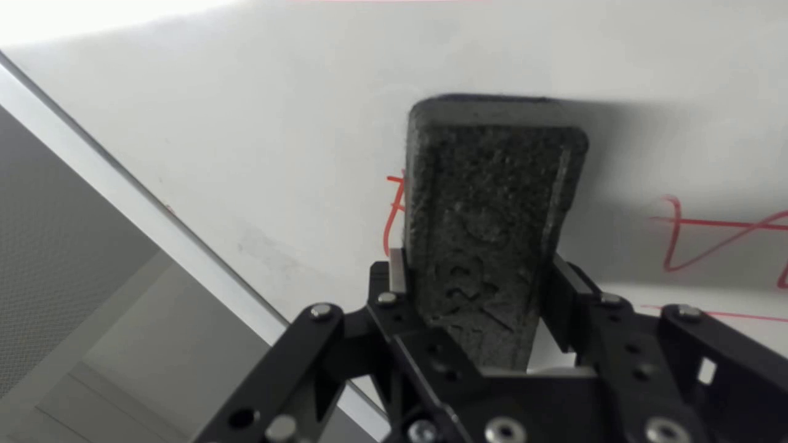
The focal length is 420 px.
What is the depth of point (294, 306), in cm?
23.5
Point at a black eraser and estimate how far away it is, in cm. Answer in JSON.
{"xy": [493, 184], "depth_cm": 12.9}
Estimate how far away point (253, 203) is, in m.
0.20
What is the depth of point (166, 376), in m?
0.96
